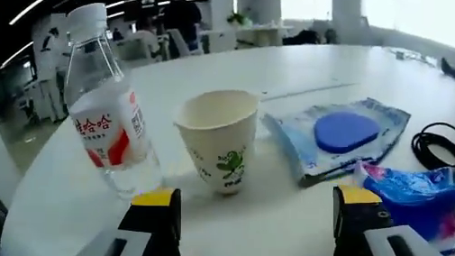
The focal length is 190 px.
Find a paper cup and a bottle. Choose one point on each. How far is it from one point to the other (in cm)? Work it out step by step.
Paper cup: pixel (203, 114), depth: about 17.1 cm
Bottle: pixel (101, 98), depth: about 9.4 cm
Offset in the image plane: about 5.3 cm
Depth offset = 17.1 - 9.4 = 7.7 cm
Total distance = sqrt(offset in the image plane^2 + depth offset^2) = sqrt(5.3^2 + 7.7^2) = 9.3 cm
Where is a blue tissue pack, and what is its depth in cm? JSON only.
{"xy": [313, 166], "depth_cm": 18.1}
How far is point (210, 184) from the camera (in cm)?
15.9
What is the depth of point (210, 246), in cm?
11.7
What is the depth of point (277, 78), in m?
0.470
